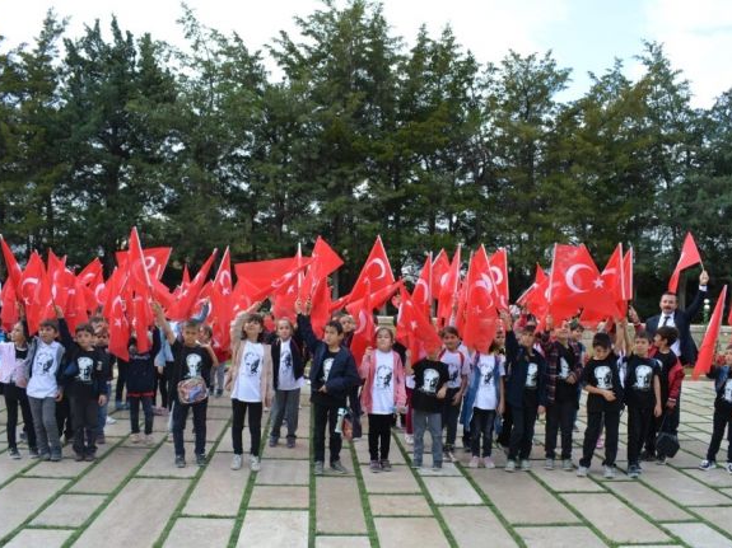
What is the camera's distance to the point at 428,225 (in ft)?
103

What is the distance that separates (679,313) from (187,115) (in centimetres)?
2463

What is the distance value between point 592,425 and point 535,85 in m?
25.9

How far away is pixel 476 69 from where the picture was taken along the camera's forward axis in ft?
108

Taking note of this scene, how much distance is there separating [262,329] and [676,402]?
4913mm

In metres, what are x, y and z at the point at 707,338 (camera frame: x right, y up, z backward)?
(4.35, -0.83, -8.40)

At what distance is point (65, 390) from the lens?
7264 millimetres

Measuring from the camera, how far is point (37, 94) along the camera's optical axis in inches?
1170

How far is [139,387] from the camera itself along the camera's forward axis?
27.5 feet

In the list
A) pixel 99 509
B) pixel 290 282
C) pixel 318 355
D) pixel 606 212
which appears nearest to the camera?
pixel 99 509

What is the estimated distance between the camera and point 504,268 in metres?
10.3

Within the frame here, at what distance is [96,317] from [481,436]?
17.0 feet

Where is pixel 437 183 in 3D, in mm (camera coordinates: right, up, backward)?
(3151, 3990, -29213)

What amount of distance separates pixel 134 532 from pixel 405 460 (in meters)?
3.29

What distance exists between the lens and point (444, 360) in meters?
7.56

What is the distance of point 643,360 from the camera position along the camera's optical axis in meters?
7.31

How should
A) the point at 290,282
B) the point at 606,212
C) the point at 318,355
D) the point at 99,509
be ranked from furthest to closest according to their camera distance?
the point at 606,212 > the point at 290,282 > the point at 318,355 > the point at 99,509

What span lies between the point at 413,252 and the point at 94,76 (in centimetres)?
1791

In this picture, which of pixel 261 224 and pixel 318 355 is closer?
pixel 318 355

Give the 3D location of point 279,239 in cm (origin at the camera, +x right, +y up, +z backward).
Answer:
(-379, 151, -2910)

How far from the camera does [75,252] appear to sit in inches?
1178

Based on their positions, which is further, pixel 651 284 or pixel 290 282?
pixel 651 284

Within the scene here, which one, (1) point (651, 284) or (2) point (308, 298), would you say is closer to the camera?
(2) point (308, 298)
